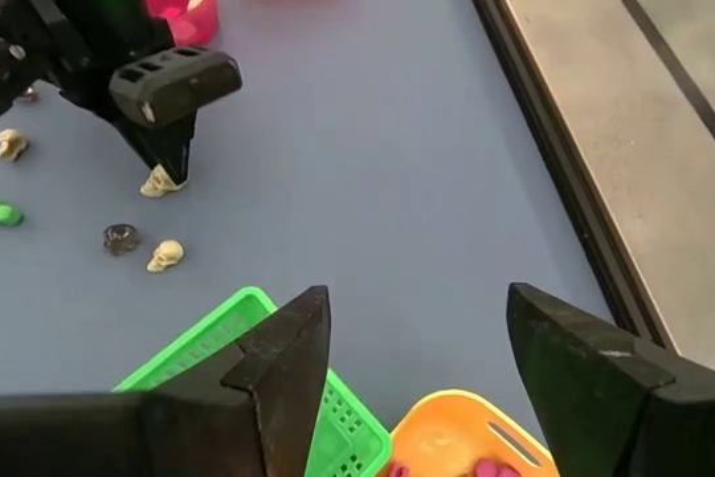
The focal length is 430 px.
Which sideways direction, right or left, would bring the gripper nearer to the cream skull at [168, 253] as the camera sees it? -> Left.
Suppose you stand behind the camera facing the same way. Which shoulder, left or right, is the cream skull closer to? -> Left.
